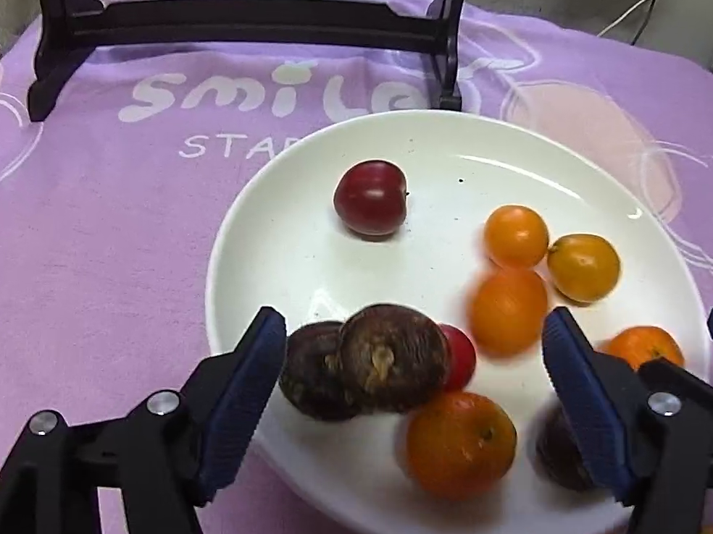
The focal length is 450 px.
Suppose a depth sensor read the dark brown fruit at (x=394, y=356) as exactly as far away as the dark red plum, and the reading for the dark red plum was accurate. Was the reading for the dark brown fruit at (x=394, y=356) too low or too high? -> too high
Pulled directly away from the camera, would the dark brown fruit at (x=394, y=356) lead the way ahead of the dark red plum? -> no
